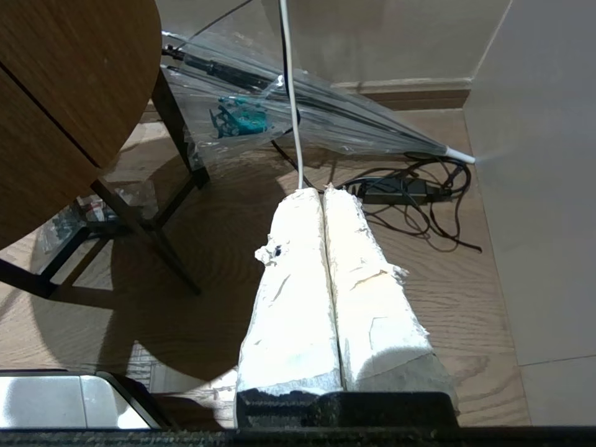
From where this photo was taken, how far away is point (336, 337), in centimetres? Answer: 7.7 centimetres
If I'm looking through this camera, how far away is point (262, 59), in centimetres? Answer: 68.3 centimetres
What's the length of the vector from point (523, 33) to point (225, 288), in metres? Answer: 0.622 metres
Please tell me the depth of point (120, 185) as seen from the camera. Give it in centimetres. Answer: 79.9 centimetres
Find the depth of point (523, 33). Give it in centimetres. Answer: 59.5 centimetres
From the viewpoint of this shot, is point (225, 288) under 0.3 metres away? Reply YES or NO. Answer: NO
